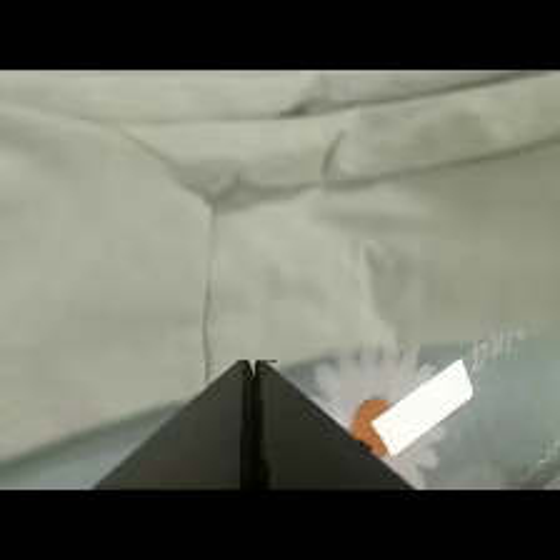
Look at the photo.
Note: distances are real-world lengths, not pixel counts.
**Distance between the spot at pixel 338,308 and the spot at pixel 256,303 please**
5.7 cm

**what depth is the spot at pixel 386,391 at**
37.8 cm

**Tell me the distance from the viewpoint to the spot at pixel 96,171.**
29.0 cm

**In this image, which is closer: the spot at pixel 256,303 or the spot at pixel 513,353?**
The spot at pixel 256,303

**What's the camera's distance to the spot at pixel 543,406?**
45.6 cm

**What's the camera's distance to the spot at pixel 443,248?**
40.3 cm

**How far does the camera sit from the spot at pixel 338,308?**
36.1 cm

